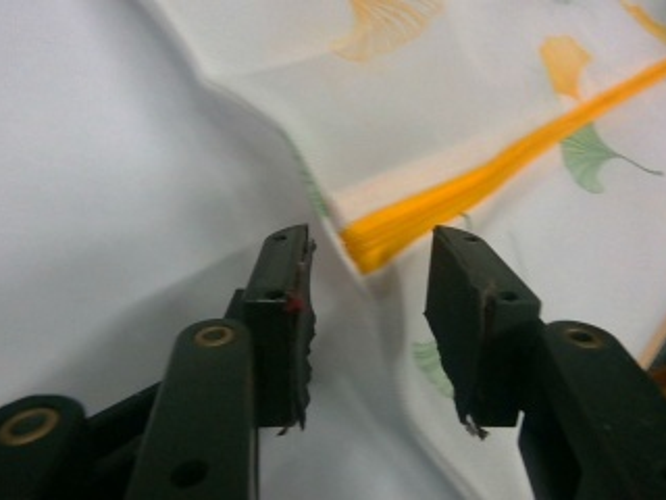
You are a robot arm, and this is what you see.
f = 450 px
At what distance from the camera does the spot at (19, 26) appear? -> approximately 141 mm
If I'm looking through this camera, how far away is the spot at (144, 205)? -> approximately 132 mm
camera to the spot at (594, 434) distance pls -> approximately 52 mm
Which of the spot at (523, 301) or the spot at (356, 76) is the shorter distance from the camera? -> the spot at (523, 301)
